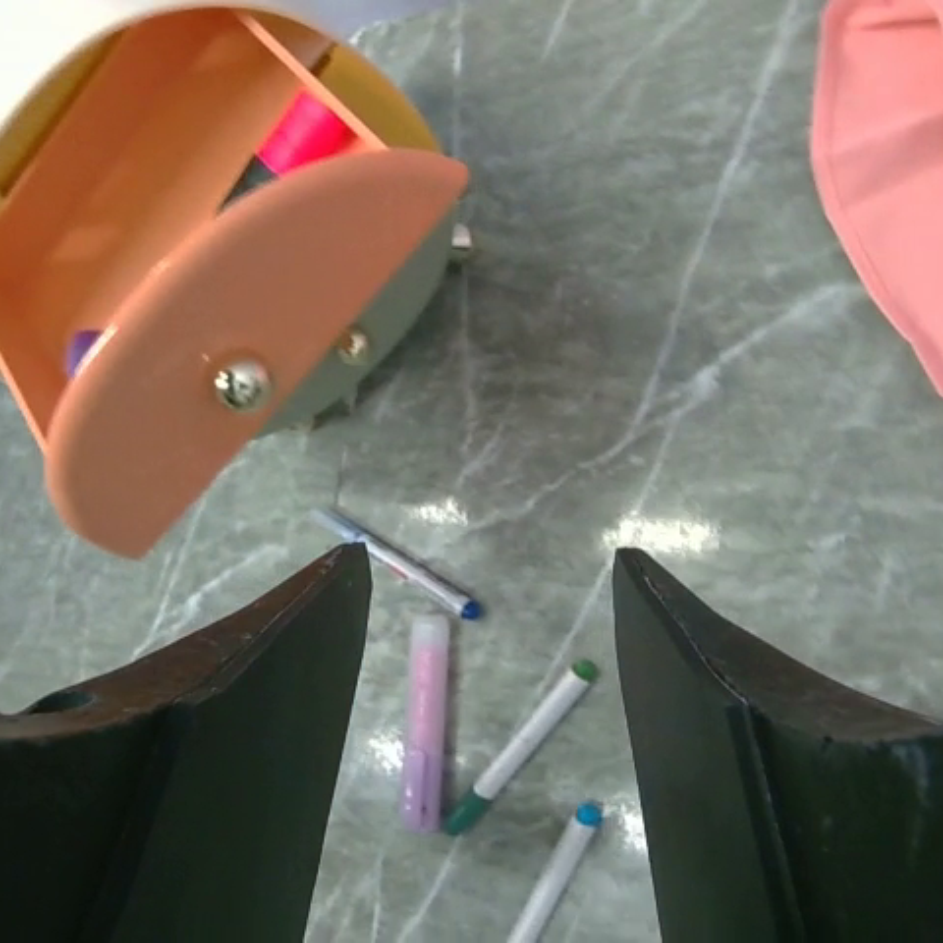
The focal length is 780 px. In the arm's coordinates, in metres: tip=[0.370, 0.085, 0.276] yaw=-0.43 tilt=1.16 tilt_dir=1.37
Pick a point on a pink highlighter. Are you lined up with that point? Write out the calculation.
Pink highlighter: at (431, 629)
Where the gripper would land if it went straight down: (753, 616)
Gap right in the picture ~ -0.178 m
Gap up in the picture ~ -0.005 m
Picture right, in the arm's axes = (cos(yaw), sin(yaw)) = (cos(-0.43), sin(-0.43)) = (0.909, -0.417)
Picture up, in the arm's axes = (-sin(yaw), cos(yaw)) = (0.417, 0.909)
Move = gap right * picture right + gap up * picture up = -0.178 * (0.909, -0.417) + (-0.005) * (0.417, 0.909) = (-0.164, 0.070) m
Target = tip + move = (0.370, 0.085) + (-0.164, 0.070) = (0.206, 0.155) m
Distance to move = sqrt((-0.164)**2 + 0.070**2) = 0.178 m
Lined up (within 0.02 m)? 0.178 >= 0.02, so no
